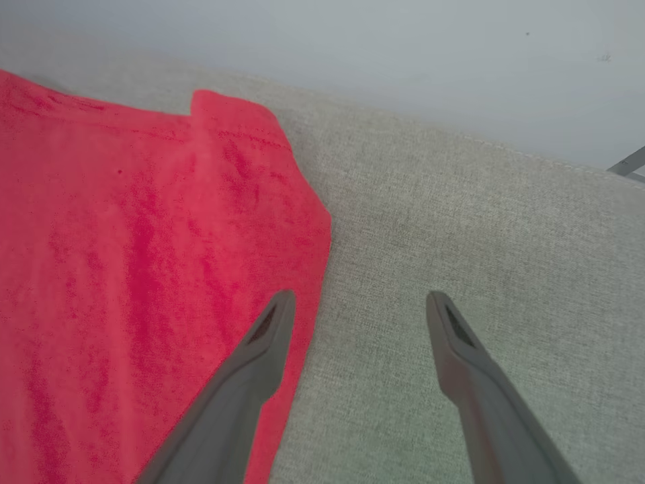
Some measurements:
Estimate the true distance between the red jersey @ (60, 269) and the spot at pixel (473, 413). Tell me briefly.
Around 192 millimetres.

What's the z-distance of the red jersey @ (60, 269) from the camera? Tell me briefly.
Depth: 171 millimetres.

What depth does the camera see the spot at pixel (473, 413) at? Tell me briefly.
Somewhere near 69 millimetres.

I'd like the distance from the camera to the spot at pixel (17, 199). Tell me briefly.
About 186 millimetres from the camera.

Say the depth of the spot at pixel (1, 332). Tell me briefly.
159 millimetres or so.

